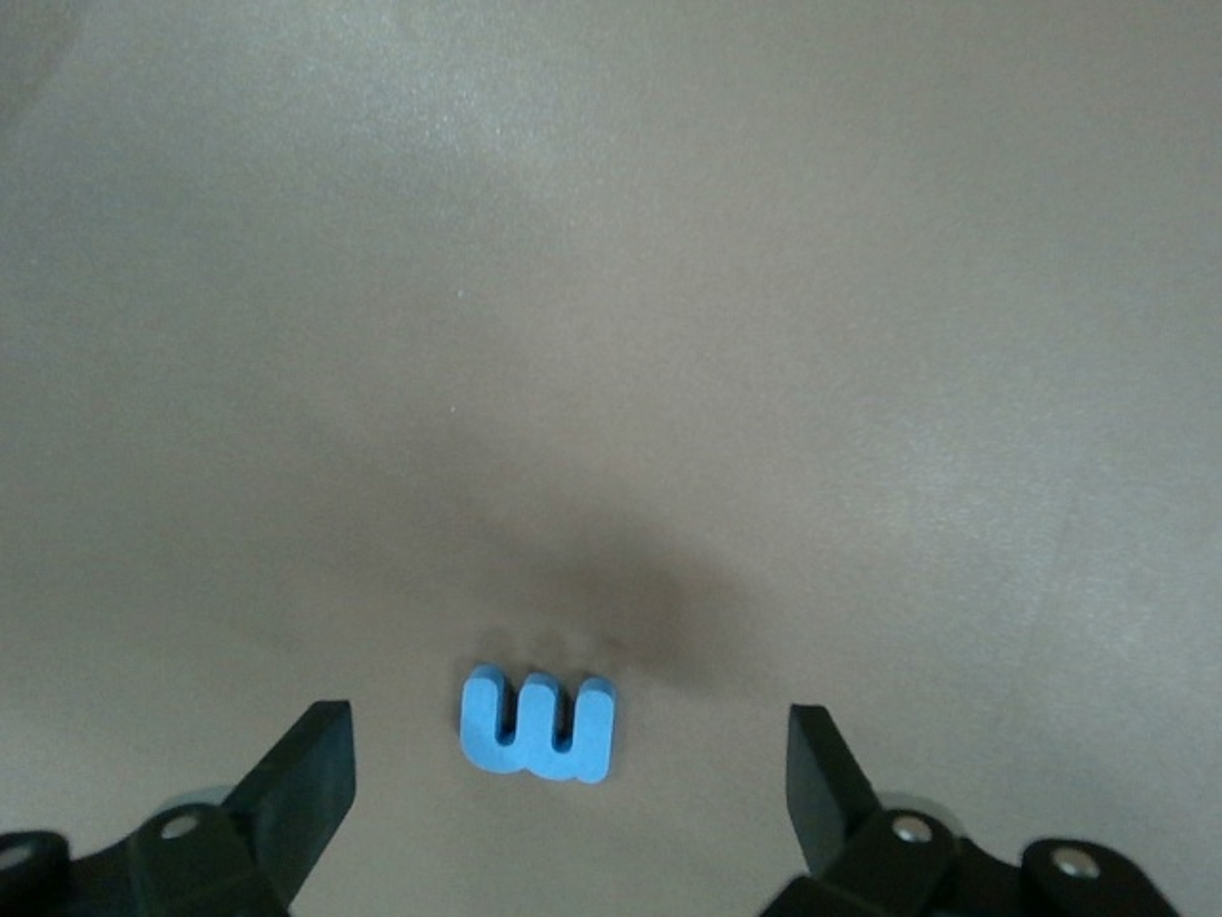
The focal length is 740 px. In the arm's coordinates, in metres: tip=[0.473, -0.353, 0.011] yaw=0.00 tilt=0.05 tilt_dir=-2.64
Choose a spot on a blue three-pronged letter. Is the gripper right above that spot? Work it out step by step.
Blue three-pronged letter: at (539, 723)
Where the gripper would land: (575, 726)
Offset right in the picture ≈ -0.008 m
Offset up in the picture ≈ 0.001 m
Picture right, in the arm's axes = (cos(yaw), sin(yaw)) = (cos(0.00), sin(0.00)) = (1.000, 0.000)
Picture up, in the arm's axes = (-sin(yaw), cos(yaw)) = (0.000, 1.000)
Move = offset right * picture right + offset up * picture up = -0.008 * (1.000, 0.000) + 0.001 * (0.000, 1.000) = (-0.008, 0.001) m
Target = tip + move = (0.473, -0.353) + (-0.008, 0.001) = (0.465, -0.352) m
Length of the move = sqrt((-0.008)^2 + 0.001^2) = 0.008 m
Lined up (within 0.02 m)? 0.008 < 0.02, so yes
